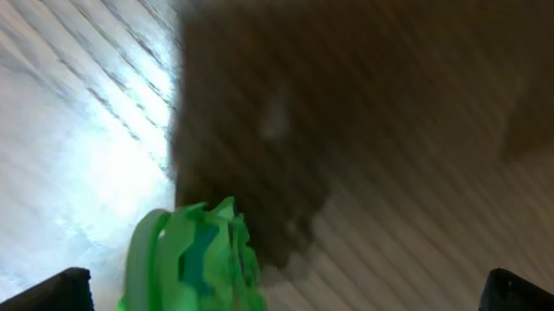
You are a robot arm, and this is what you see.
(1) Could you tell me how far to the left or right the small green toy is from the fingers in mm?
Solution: Left by 18 millimeters.
